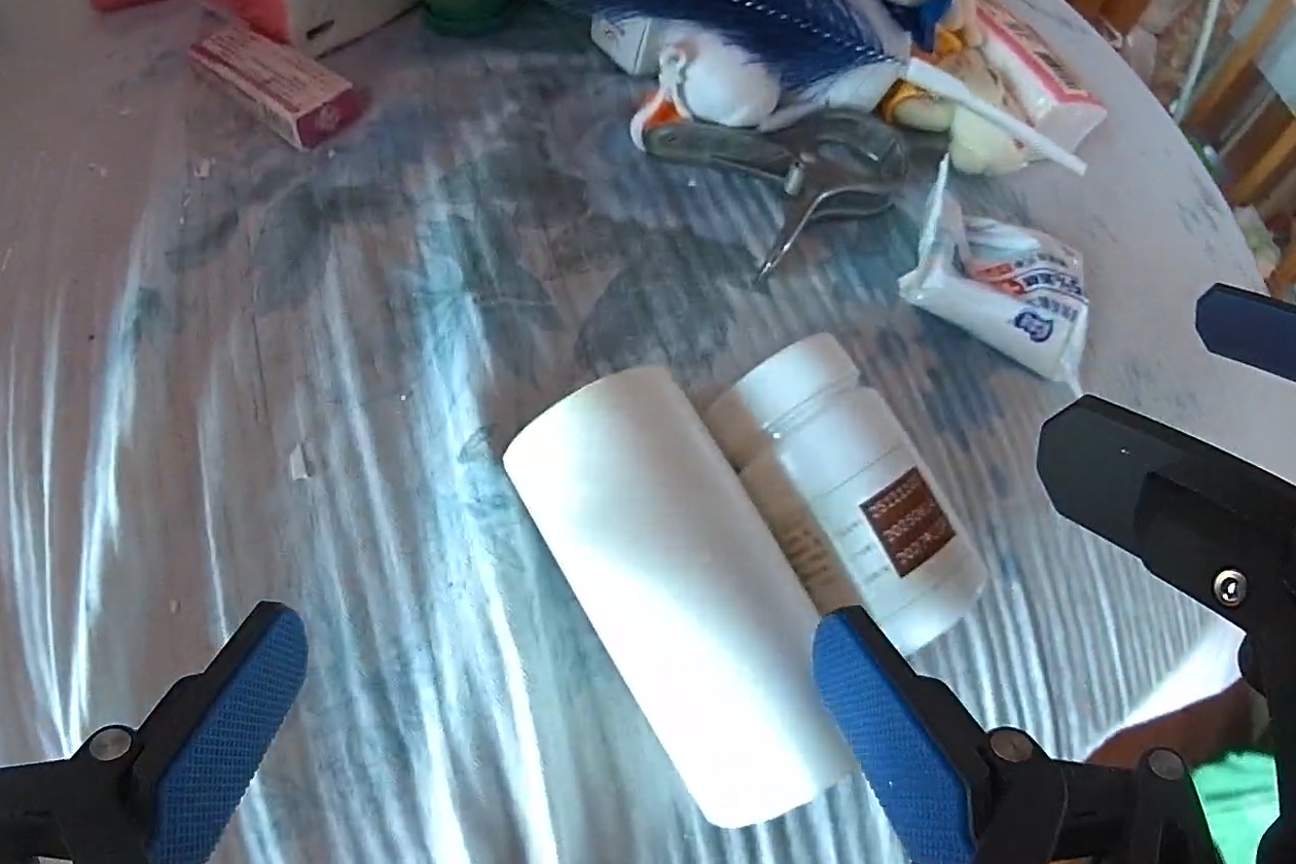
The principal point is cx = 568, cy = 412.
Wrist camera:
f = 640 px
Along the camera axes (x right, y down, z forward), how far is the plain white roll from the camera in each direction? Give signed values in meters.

[0.026, 0.034, 0.123]

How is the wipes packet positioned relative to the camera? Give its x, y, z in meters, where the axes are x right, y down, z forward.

[0.170, -0.055, 0.196]

